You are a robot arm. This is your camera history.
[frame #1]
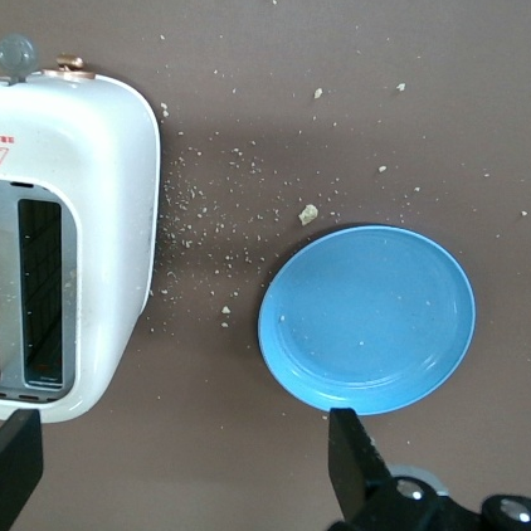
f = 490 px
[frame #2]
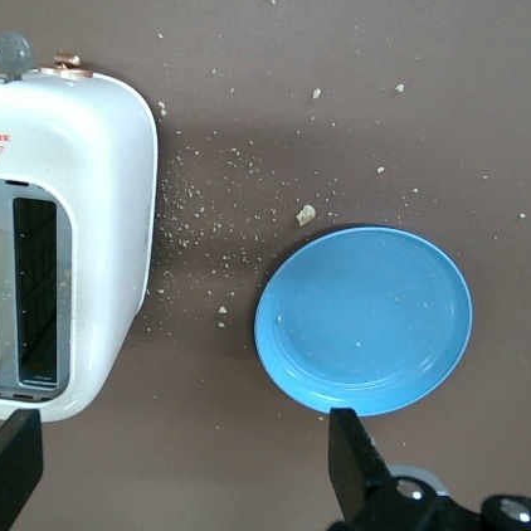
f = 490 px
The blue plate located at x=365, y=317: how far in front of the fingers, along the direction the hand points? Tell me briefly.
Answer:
I'd say 11.8 in.
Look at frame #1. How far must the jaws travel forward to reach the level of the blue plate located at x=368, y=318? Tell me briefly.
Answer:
11.9 in in the pointing direction.
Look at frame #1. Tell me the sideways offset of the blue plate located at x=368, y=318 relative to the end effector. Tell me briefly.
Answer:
Maybe 6.1 in right.
